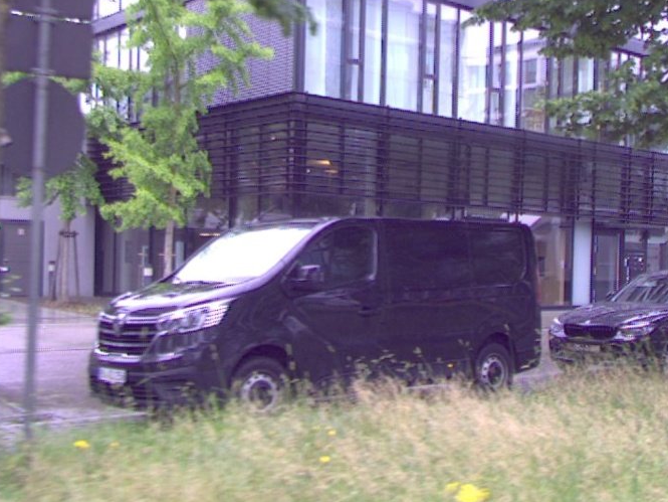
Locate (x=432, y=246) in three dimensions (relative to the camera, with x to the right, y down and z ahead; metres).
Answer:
(1.02, -0.04, 10.22)

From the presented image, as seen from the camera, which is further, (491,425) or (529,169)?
(529,169)

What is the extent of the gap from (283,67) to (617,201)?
13.4 metres

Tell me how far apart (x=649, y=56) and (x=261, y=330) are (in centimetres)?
414

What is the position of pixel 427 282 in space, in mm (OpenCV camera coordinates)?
(960, 309, 10077)

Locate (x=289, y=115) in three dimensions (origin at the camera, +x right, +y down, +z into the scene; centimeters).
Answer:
(-102, -308, 2365)

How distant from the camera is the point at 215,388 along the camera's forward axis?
24.6 feet

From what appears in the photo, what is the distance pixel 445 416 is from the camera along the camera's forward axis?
7479 millimetres

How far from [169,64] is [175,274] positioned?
13.1 metres

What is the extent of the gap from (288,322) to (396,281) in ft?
4.37

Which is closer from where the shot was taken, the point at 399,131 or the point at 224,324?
the point at 224,324

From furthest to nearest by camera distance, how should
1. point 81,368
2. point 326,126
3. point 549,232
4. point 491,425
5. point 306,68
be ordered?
point 549,232, point 326,126, point 306,68, point 491,425, point 81,368

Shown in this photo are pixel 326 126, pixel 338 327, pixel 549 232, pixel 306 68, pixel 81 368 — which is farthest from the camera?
pixel 549 232

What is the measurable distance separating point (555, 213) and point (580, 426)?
82.1 ft

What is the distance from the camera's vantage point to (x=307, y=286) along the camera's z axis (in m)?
8.90

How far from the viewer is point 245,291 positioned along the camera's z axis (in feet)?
28.7

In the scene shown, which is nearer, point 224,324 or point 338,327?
point 224,324

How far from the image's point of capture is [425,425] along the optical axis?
7047 mm

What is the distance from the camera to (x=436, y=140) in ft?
82.0

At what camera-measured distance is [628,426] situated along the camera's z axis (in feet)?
23.7

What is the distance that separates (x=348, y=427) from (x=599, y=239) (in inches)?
973

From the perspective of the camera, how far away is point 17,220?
30.0 metres

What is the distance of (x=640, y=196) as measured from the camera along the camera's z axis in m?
36.3
